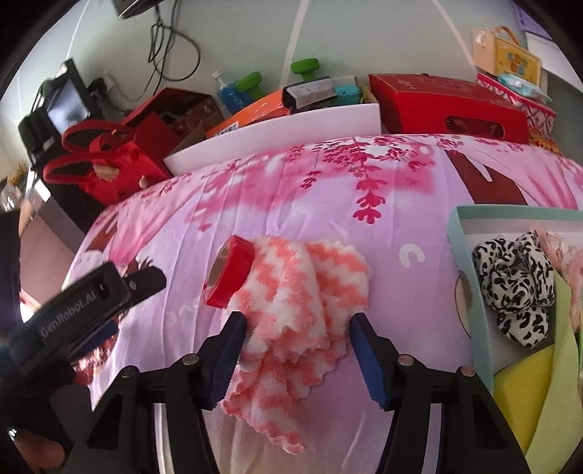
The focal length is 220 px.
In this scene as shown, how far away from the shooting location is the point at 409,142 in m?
0.233

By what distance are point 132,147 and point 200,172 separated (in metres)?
0.165

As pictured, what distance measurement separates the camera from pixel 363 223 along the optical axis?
0.175 m

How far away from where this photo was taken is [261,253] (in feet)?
0.478

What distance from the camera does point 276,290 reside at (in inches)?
4.69

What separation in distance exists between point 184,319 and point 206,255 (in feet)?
0.217

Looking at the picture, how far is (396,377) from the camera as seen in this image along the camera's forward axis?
0.067 metres

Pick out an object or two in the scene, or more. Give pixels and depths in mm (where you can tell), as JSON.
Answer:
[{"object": "bed", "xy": [328, 175], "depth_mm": 226}, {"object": "red tape roll", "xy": [230, 277], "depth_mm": 138}, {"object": "black-and-white spotted scrunchie", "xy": [517, 288]}, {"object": "teal-rimmed box", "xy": [460, 252], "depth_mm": 119}, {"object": "pink-and-white cloth", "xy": [295, 292], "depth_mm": 113}]

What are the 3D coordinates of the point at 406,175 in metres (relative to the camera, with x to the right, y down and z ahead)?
(0.113, -0.082, 0.196)

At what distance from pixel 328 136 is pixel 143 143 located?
0.339 metres

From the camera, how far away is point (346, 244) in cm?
16.8

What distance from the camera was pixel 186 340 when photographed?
0.499 ft

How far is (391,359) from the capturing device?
7.4 cm

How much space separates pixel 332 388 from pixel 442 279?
10.1 cm

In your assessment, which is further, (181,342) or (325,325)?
(181,342)

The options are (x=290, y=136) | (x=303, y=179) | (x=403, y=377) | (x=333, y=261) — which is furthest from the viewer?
(x=290, y=136)

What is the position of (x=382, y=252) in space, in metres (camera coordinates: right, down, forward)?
(0.064, -0.003, 0.155)

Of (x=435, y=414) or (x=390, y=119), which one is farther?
(x=390, y=119)
